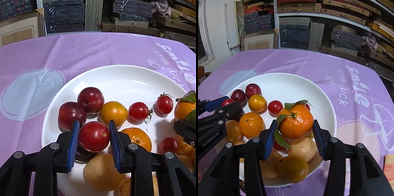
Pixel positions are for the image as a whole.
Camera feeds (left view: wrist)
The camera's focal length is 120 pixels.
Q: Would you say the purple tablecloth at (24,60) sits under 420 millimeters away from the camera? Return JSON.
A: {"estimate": true}
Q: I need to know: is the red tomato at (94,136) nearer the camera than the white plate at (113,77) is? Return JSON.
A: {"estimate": true}
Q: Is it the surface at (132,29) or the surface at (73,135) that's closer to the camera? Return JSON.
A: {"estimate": "surface at (73,135)"}
